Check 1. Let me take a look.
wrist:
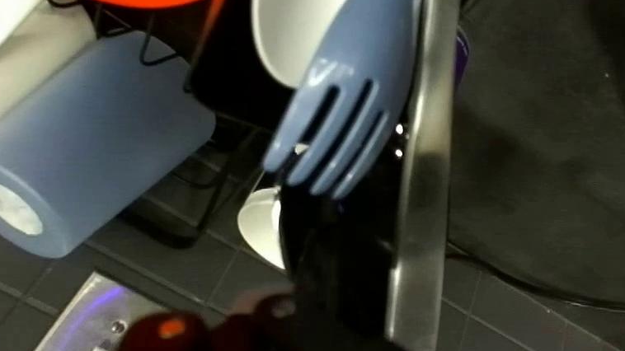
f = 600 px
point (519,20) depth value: 324 mm
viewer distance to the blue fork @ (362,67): 144 mm
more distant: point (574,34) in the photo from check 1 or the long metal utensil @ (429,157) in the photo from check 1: Point (574,34) in the photo from check 1
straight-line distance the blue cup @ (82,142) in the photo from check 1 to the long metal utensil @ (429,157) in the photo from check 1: 241 mm
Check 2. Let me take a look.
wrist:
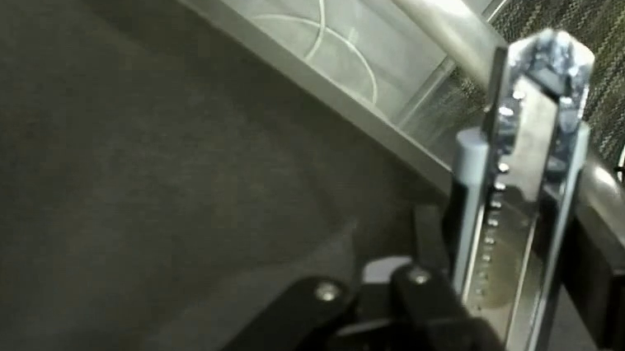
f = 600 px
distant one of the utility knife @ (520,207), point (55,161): Point (55,161)
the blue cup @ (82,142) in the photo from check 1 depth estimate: 345 mm
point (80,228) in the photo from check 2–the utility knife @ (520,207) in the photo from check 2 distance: 139 mm
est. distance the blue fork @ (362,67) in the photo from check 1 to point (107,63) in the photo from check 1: 263 mm
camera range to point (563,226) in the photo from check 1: 438 mm
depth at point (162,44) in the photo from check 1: 373 mm
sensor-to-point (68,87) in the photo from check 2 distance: 188 mm
